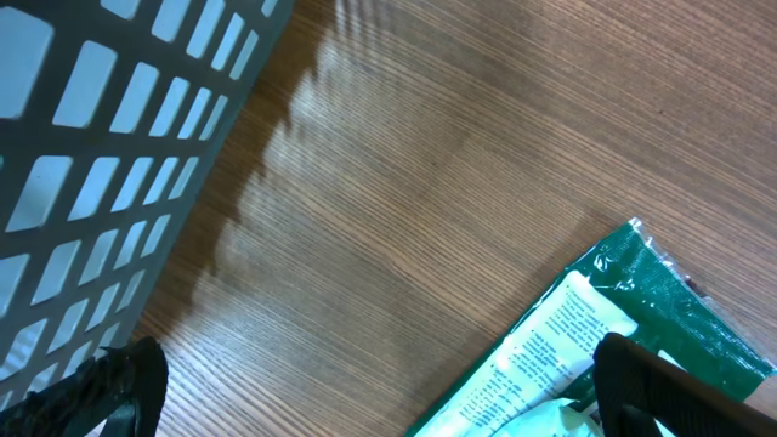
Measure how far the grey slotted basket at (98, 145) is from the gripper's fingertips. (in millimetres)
133 millimetres
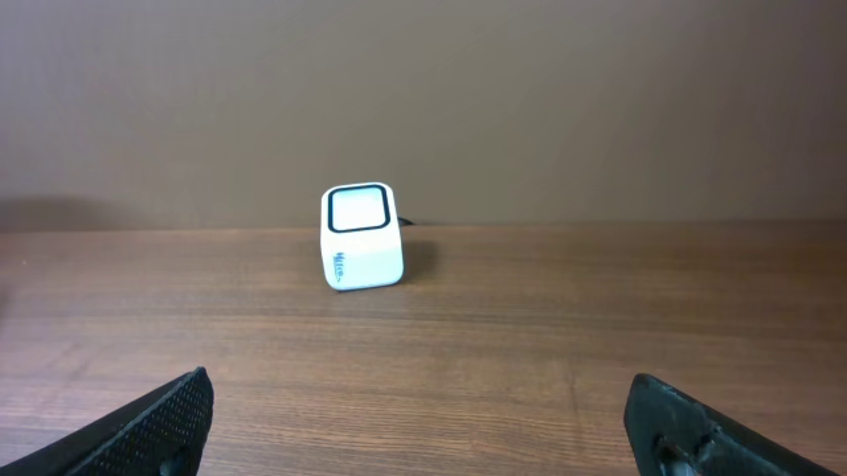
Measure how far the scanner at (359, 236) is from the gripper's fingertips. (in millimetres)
396 millimetres
